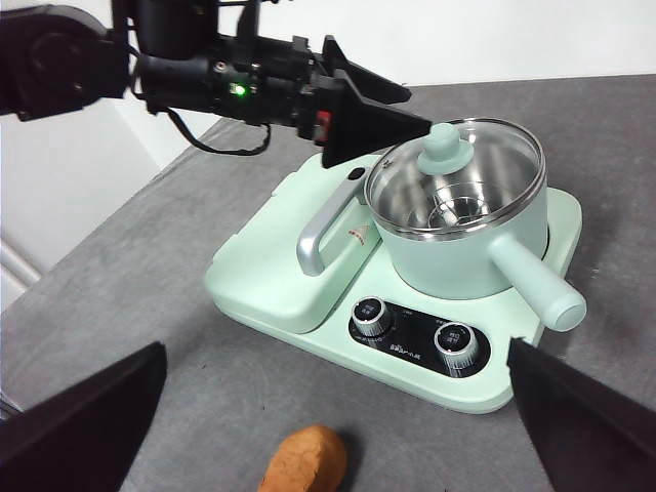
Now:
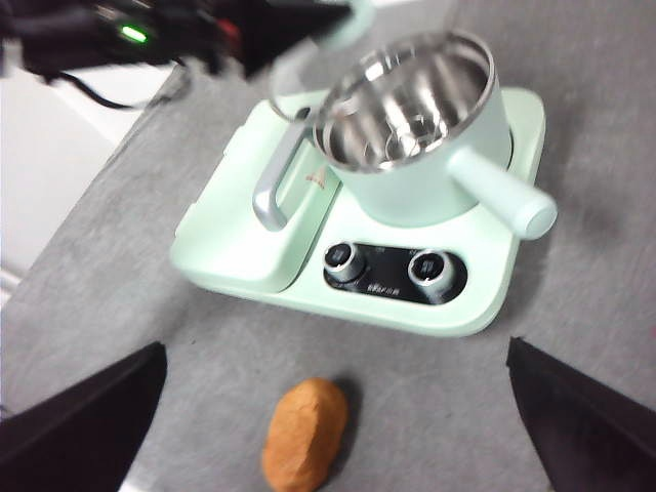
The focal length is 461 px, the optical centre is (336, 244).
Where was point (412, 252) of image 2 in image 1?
[439, 321]
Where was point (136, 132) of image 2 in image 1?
[187, 158]
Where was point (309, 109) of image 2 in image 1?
[363, 170]
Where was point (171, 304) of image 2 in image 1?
[189, 325]
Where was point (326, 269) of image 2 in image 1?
[353, 320]
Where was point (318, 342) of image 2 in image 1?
[327, 391]
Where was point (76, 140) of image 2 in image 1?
[123, 153]
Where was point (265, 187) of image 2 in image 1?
[312, 233]
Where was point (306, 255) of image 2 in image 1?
[335, 304]
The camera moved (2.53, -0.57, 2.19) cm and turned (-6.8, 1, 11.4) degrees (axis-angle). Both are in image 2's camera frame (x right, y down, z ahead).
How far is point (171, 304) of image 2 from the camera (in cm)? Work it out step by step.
In image 1: (189, 325)
Lens distortion: small
Corrected for the turn = (189, 325) rotated by (6.8, -1, -11.4) degrees = (196, 298)
Parallax in x = 196 − 171 = 25 px
Pixels from centre = 196 − 336 = -140 px
Depth = (focal length × move right − pixels from centre × move ahead) / parallax = (461 × 2.53 − (-140) × 2.19) / 25 = (1166.33 − (-306.6)) / 25 = 1472.93 / 25 = 58.9 cm
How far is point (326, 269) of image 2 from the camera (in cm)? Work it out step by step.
In image 1: (353, 320)
Lens distortion: small
Corrected for the turn = (353, 320) rotated by (6.8, -1, -11.4) degrees = (354, 261)
Parallax in x = 354 − 326 = 28 px
Pixels from centre = 354 − 336 = 18 px
Depth = (focal length × move right − pixels from centre × move ahead) / parallax = (461 × 2.53 − 18 × 2.19) / 28 = (1166.33 − 39.42) / 28 = 1126.91 / 28 = 40.2 cm
